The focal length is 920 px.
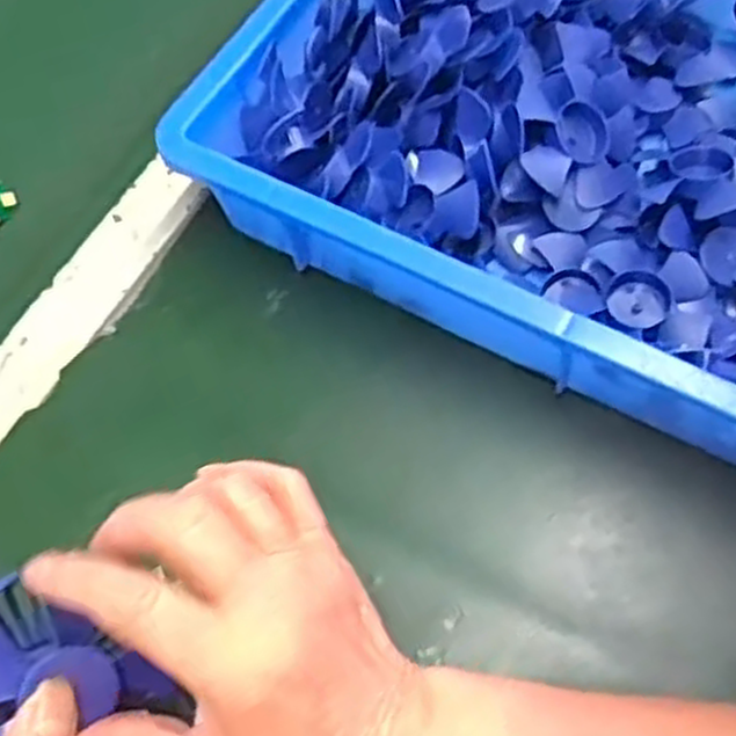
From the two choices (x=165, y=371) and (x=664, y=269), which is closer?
(x=664, y=269)

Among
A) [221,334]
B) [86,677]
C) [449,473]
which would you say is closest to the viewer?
[86,677]

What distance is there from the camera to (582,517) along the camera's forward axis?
42.2 centimetres

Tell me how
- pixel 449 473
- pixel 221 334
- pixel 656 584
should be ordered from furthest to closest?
pixel 221 334
pixel 449 473
pixel 656 584

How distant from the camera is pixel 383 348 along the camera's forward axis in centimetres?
47.4

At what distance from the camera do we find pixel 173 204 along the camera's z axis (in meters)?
0.517

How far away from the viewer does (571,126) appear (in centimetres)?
46.8

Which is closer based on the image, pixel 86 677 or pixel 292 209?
pixel 86 677

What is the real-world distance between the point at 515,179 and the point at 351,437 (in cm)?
15.8

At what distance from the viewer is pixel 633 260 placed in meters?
0.447

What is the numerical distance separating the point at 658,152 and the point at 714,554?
0.220 m

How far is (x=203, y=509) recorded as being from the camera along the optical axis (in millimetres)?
305

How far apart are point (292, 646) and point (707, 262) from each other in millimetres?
273

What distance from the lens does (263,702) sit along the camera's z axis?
29.5 centimetres

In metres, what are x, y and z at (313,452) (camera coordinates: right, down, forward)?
(-0.025, 0.042, 0.463)

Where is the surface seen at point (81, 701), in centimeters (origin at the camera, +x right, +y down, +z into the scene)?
(-9.5, 11.4, 32.7)

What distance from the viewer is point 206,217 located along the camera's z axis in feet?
1.684

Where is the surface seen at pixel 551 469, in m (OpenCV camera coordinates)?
(0.088, 0.048, 0.430)

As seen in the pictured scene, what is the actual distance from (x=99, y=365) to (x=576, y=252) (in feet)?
0.813

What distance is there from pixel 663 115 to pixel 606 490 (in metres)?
0.210

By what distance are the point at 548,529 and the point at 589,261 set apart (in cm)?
13.5

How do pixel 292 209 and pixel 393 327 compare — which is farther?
pixel 393 327

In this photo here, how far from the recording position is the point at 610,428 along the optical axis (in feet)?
1.418
